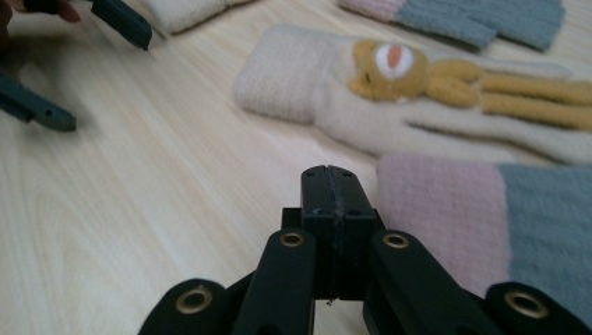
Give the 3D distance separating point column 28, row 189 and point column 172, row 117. Approx. 3.5 inches
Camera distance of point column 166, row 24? Approx. 9.2 inches
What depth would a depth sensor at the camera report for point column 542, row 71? Approx. 7.2 inches
